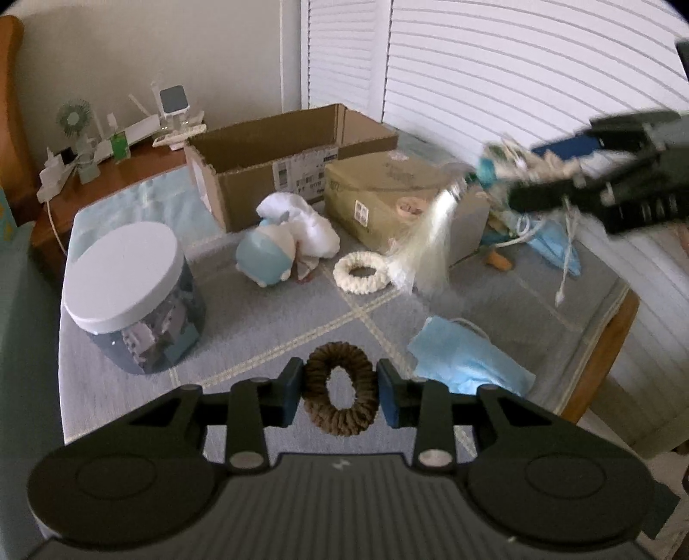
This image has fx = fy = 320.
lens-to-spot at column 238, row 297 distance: 25.8 cm
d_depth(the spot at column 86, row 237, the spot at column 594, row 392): 12.0 cm
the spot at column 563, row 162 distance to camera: 18.5 cm
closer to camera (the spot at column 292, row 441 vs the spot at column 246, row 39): The spot at column 292, row 441
